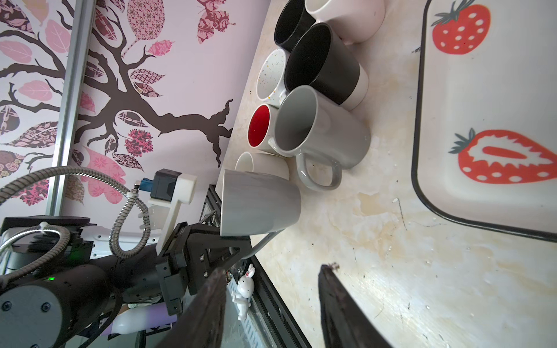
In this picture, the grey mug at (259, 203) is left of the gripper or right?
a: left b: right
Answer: a
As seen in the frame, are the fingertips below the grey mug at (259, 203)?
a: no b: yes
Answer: b
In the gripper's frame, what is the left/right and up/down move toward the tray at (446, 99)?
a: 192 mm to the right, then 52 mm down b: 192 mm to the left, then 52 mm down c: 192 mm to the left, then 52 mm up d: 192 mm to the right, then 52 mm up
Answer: d
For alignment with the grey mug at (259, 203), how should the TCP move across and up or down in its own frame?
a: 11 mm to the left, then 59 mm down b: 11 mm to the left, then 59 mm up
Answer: a
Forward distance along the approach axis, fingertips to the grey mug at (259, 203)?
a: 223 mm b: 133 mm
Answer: b
